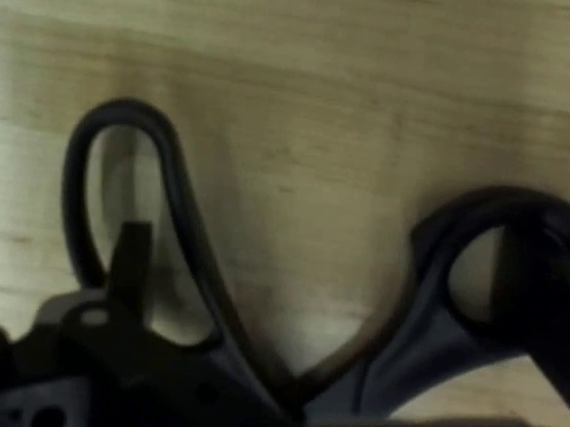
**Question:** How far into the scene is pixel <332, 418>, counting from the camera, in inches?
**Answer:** 7.0 in

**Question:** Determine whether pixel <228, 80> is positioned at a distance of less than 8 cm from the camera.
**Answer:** nope

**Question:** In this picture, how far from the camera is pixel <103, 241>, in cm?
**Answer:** 17.1 cm

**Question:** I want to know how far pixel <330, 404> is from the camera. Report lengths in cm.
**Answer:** 17.6 cm

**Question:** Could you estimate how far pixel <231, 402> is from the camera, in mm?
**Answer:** 90 mm

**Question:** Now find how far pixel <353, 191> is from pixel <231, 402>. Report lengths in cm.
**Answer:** 8.6 cm

